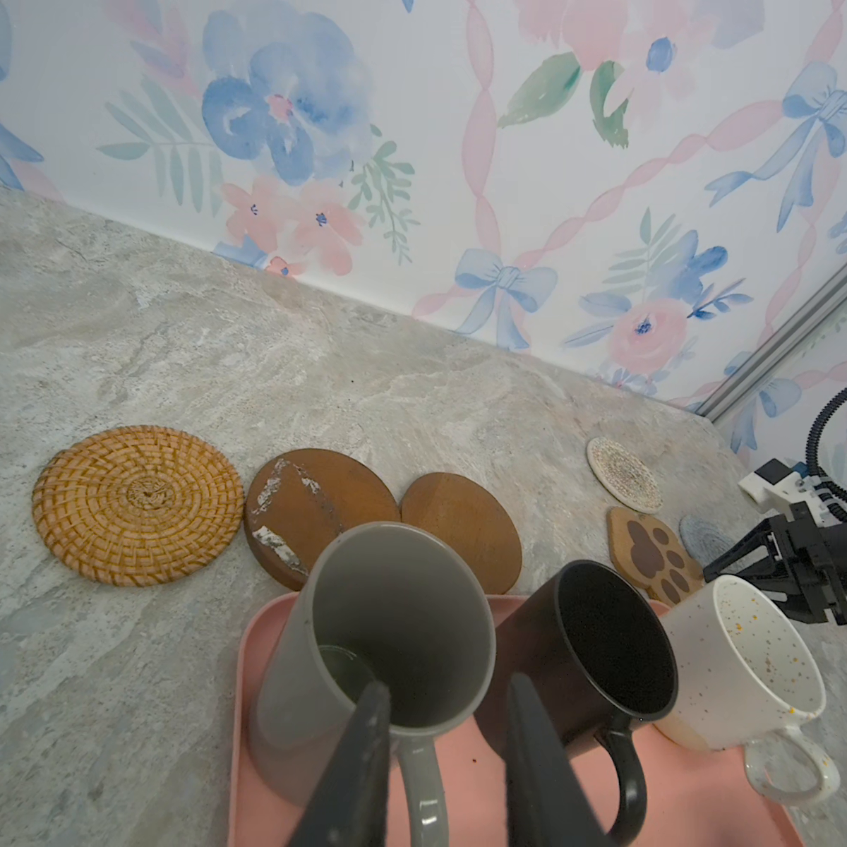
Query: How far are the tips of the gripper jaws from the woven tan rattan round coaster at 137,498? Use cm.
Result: 25.8
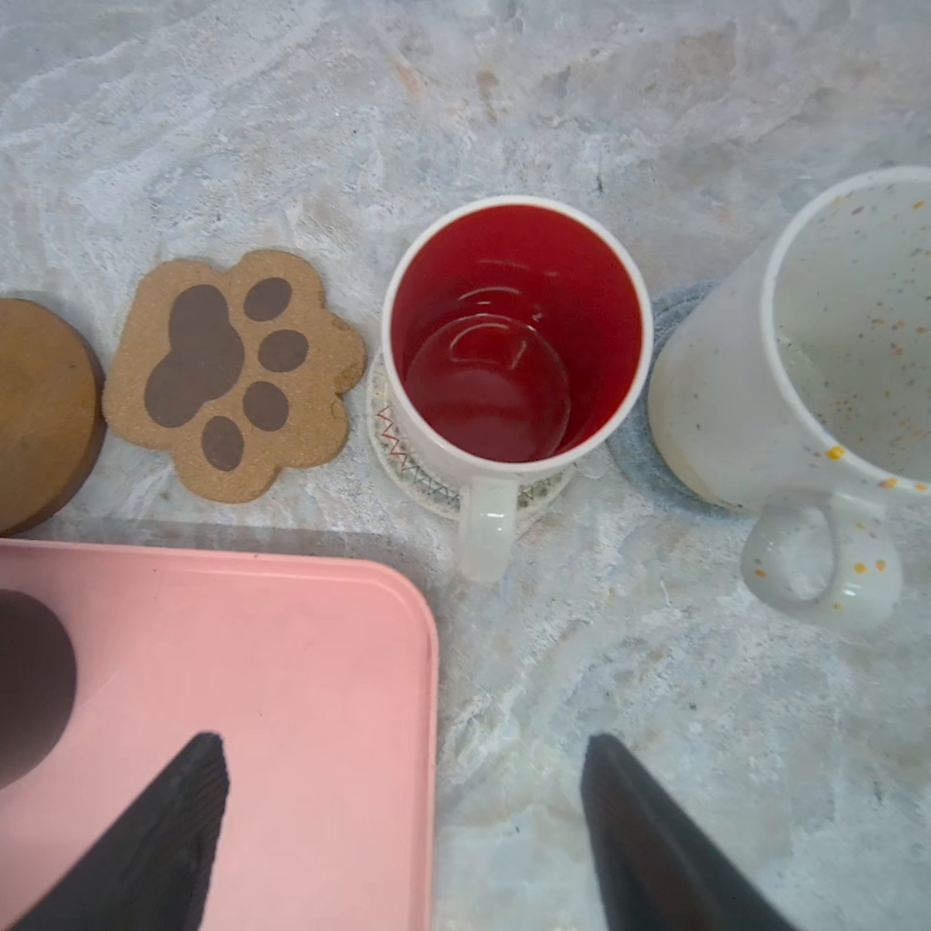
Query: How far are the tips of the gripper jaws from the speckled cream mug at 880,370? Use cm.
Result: 22.9
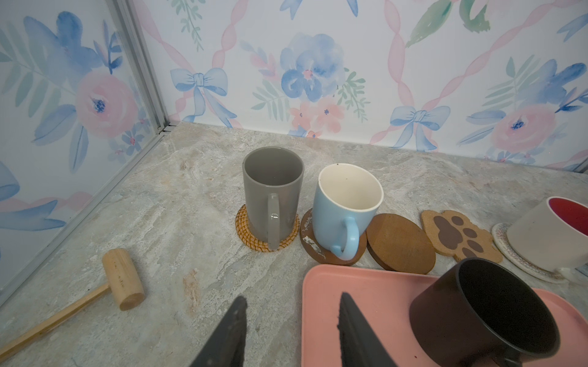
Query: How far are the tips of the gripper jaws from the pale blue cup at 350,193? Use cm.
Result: 23.6
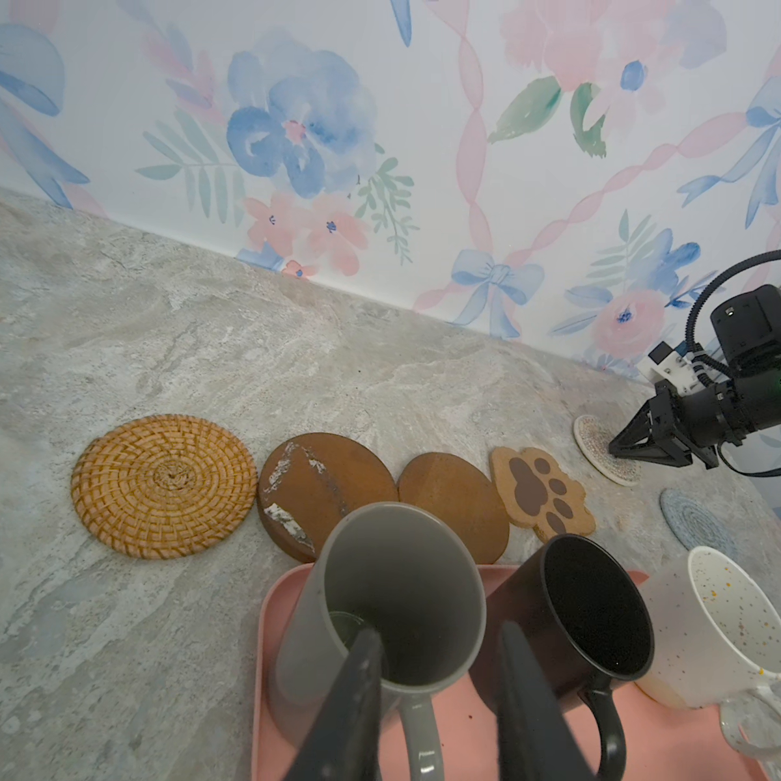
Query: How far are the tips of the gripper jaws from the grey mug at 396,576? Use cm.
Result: 16.4
